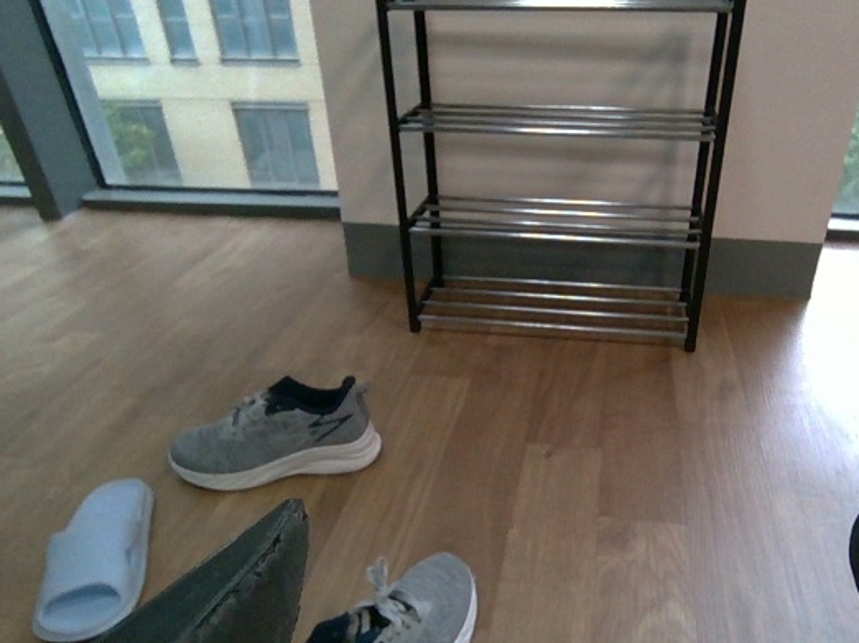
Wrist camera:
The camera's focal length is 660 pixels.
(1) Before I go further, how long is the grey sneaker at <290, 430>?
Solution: It measures roughly 25.5 centimetres.
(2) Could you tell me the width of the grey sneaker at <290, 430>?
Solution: 11.6 centimetres
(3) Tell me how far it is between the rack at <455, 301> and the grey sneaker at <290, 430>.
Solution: approx 51.4 centimetres
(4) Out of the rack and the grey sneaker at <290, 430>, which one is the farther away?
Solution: The rack is deeper.
